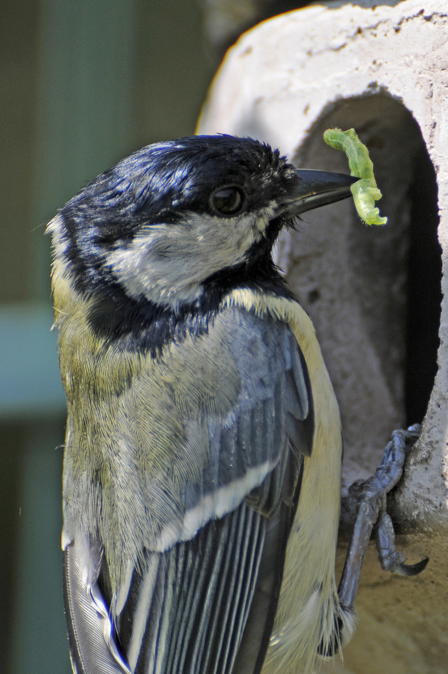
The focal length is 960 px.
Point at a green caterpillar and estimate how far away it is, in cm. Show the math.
Location: (360, 170)
Edges: (339, 128), (378, 224)
Size in pixels = sqrt((378 - 339)^2 + (224 - 128)^2) = 104 px
Physical size: about 1.1 cm
Distance from the camera = focal length * physical size / size in pixels = 960 * 1.1 / 104 = 10.2 cm
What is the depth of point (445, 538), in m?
0.10
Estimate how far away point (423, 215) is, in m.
0.13
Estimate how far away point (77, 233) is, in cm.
10.7
